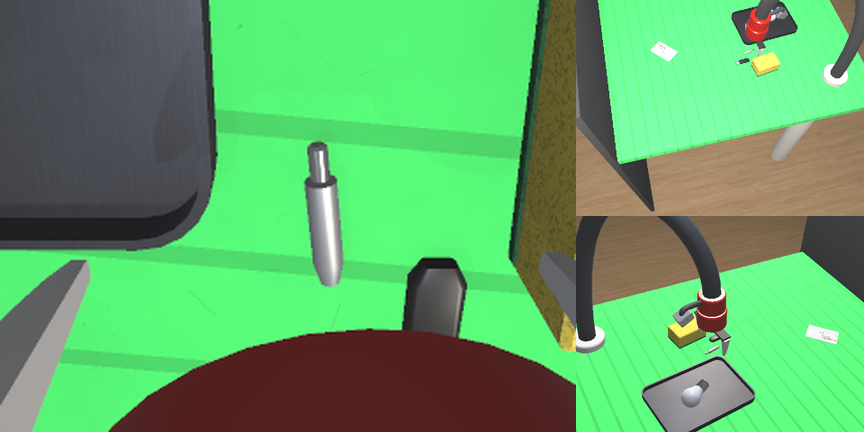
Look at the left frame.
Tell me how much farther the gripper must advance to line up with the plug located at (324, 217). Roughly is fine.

Roughly 1 in ahead of the tips.

